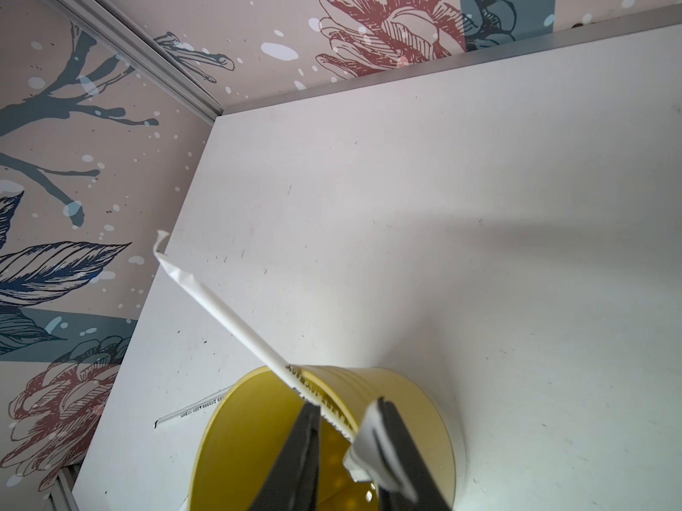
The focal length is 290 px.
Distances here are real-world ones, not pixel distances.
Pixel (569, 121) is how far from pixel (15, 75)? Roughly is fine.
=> I'd say 731 mm.
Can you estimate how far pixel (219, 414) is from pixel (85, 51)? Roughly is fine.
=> About 639 mm.
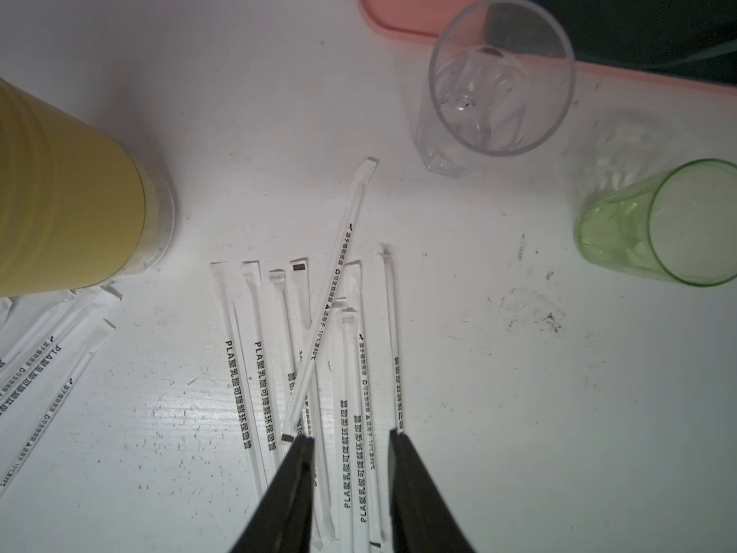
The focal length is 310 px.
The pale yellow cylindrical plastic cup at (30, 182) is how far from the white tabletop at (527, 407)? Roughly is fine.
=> I'd say 363 mm.
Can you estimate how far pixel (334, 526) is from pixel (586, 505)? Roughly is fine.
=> About 228 mm.
